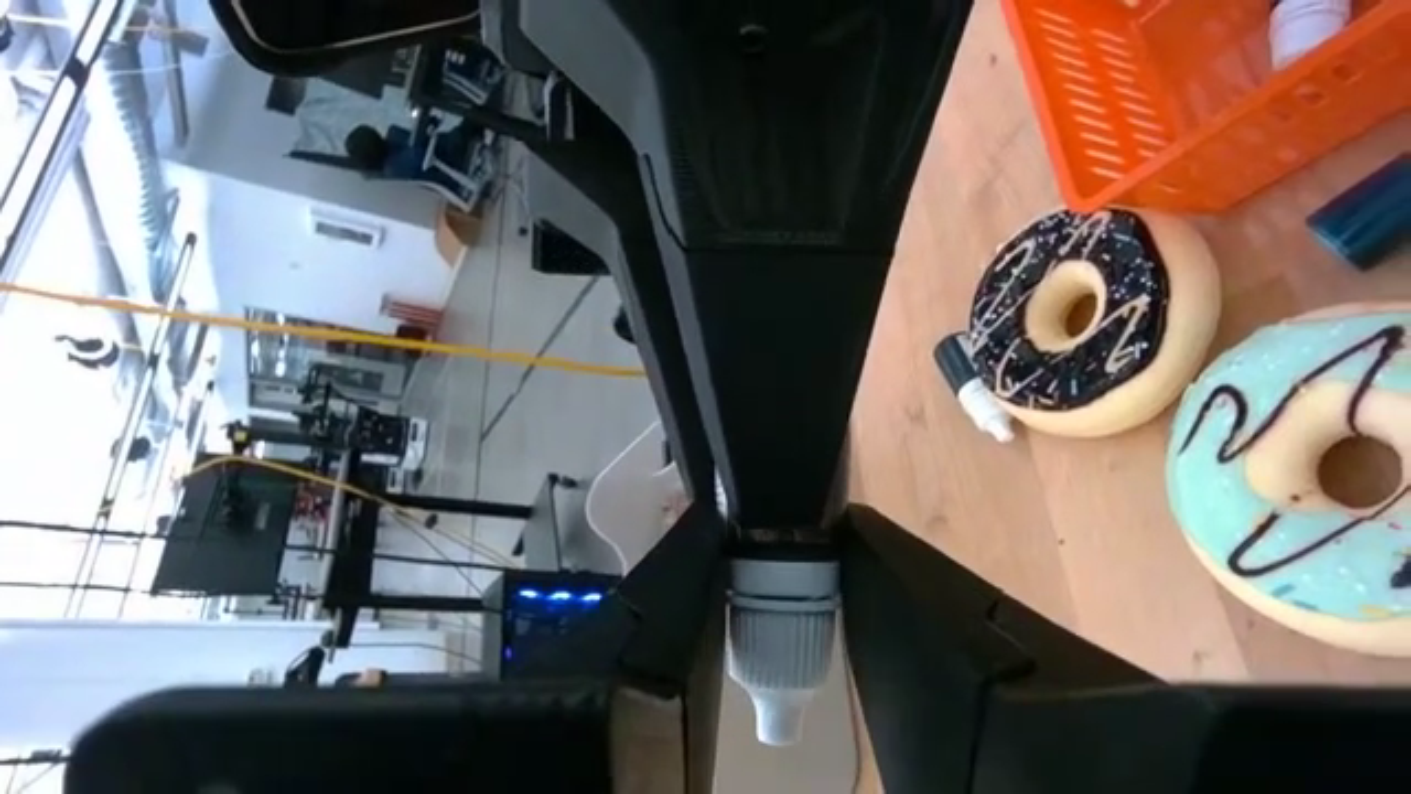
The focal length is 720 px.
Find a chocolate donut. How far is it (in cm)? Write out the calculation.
Pixel: (1118, 261)
Edge pixels: (971, 323), (1213, 323)
Size in pixels = 1213 - 971 = 242 px
Physical size ≈ 7.7 cm
Depth = focal length · physical size / size in pixels = 720 · 7.7 / 242 = 22.9 cm
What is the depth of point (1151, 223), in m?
0.217
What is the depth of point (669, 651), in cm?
6.4
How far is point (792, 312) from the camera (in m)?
0.088
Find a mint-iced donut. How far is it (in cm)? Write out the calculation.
Pixel: (1306, 389)
Edge pixels: (1288, 323), (1288, 625)
Size in pixels = 625 - 323 = 302 px
Physical size ≈ 7.5 cm
Depth = focal length · physical size / size in pixels = 720 · 7.5 / 302 = 17.9 cm
